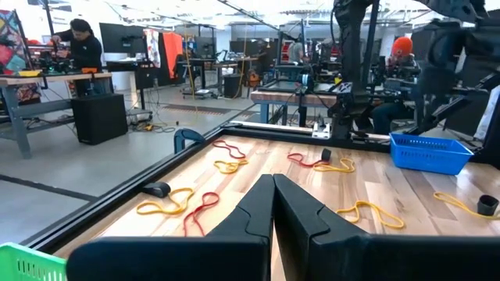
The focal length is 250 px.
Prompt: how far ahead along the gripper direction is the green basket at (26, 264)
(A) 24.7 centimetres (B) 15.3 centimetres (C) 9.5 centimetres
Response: (C)

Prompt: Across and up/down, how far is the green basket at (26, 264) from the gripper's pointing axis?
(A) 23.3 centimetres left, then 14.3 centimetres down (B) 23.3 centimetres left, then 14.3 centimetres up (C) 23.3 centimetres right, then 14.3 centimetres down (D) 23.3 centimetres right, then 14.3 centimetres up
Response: (A)

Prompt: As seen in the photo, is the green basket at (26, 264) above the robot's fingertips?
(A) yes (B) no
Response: (B)

